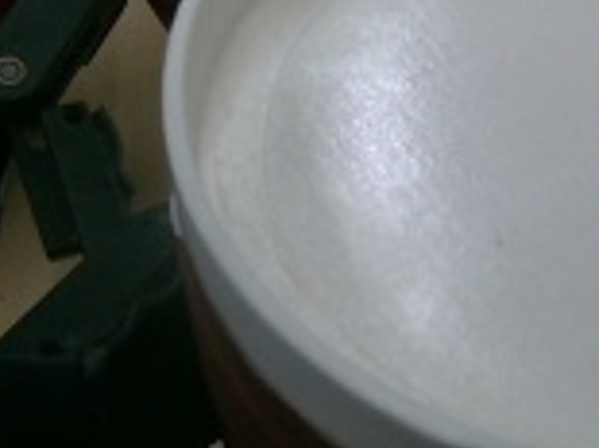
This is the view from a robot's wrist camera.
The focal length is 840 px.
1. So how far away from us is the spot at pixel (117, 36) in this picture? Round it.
~45 centimetres
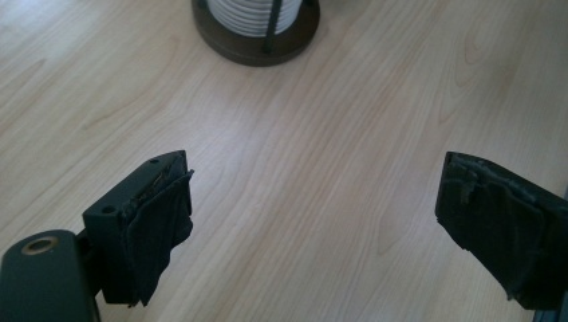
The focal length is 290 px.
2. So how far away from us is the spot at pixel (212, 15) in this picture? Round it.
~23 centimetres
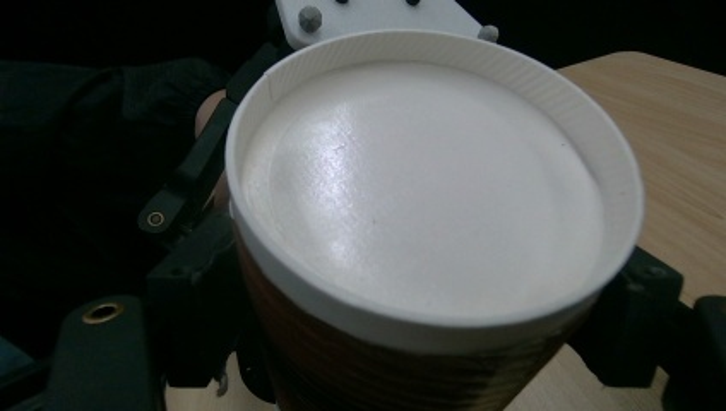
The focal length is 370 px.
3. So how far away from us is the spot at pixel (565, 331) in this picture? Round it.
~6 centimetres
